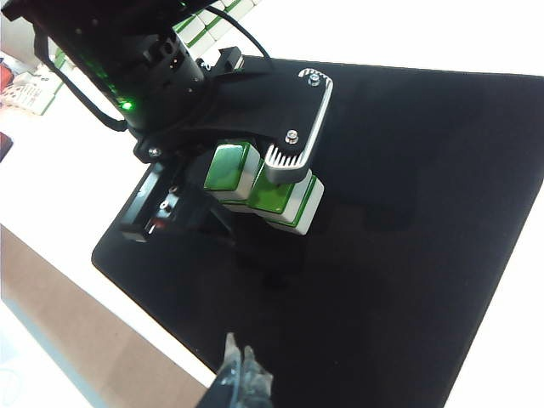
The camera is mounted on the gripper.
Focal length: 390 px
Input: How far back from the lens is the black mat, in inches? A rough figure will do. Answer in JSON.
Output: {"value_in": 10}
